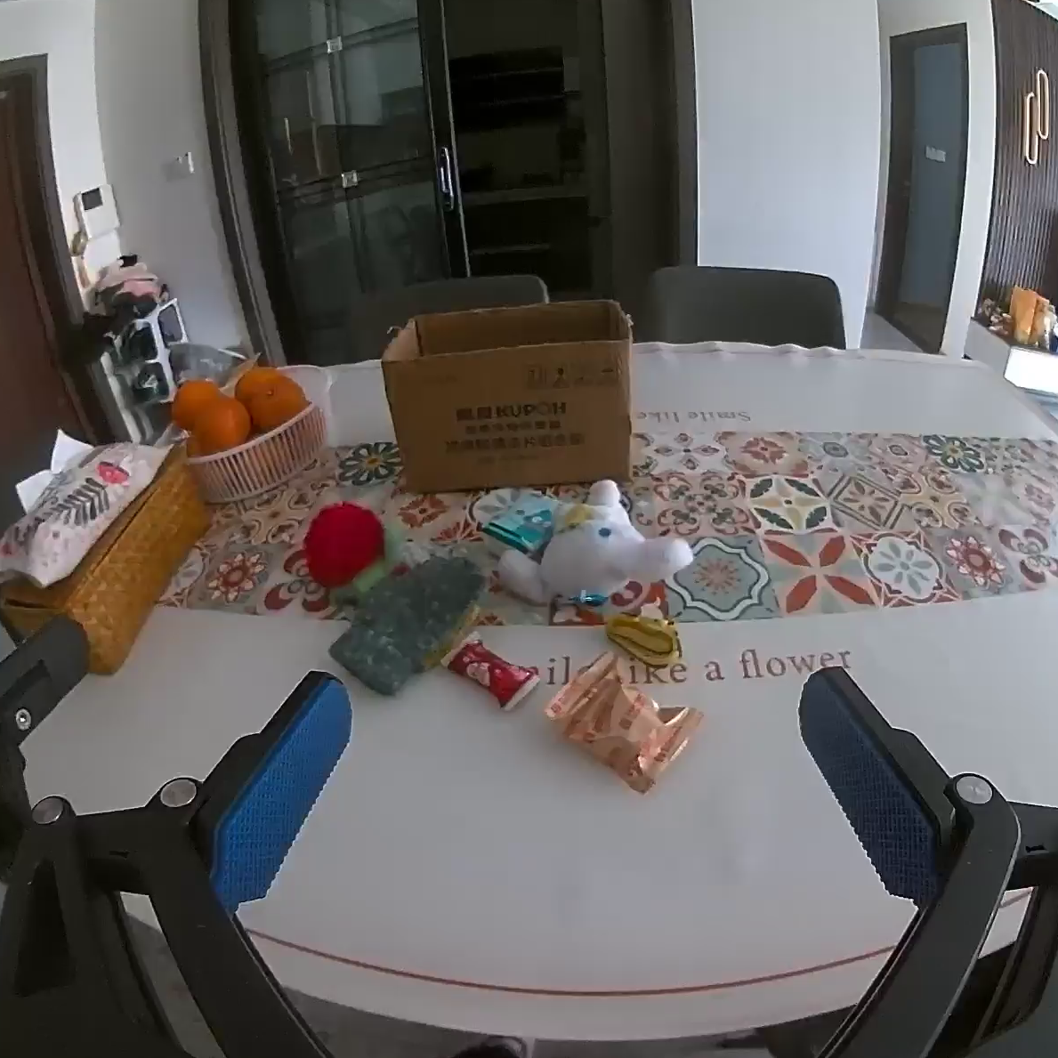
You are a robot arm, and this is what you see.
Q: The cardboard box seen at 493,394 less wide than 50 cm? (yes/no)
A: yes
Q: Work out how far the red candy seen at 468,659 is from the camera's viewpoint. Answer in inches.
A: Somewhere near 15.0 in.
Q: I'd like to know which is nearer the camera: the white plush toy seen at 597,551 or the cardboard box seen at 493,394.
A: Pretty sure it's the white plush toy.
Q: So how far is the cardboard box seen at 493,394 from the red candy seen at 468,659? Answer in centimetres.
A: The distance is about 24.5 cm.
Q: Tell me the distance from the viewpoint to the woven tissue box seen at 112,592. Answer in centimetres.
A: The depth is 38.6 cm.
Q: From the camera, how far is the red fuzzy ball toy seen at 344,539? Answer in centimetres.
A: It's roughly 43.1 cm from the lens.
